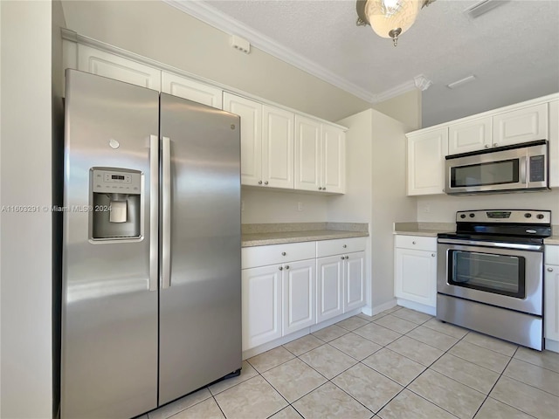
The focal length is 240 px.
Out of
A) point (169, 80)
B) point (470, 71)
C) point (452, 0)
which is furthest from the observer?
point (470, 71)

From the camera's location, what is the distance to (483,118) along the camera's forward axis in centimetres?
253

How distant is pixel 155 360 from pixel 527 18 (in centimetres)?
402

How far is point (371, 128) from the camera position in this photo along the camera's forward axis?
8.71ft

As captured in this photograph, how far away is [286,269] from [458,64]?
3203mm

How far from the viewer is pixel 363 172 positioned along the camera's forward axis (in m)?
2.71

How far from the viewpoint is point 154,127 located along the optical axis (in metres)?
1.33

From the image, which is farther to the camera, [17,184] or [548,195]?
[548,195]

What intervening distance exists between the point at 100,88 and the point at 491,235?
3455mm

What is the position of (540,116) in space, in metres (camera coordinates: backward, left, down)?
(-2.20, -2.42, -0.86)

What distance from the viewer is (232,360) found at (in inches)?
62.9

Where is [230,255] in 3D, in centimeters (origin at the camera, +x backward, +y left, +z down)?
(-158, 33, 31)

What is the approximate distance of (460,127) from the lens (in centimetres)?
269

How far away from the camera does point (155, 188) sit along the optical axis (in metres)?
1.29

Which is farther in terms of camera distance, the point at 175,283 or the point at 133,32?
the point at 133,32

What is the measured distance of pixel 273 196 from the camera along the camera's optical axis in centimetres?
266

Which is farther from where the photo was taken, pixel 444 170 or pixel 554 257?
pixel 444 170

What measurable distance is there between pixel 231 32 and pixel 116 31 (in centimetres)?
102

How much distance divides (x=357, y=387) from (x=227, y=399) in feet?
2.76

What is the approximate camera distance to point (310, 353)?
196 centimetres

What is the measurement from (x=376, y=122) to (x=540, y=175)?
1.54 metres

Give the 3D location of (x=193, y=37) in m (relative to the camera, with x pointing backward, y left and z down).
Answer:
(-2.16, 0.79, -1.57)

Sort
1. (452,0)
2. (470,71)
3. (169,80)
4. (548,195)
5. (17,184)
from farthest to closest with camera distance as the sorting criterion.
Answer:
1. (470,71)
2. (548,195)
3. (452,0)
4. (169,80)
5. (17,184)
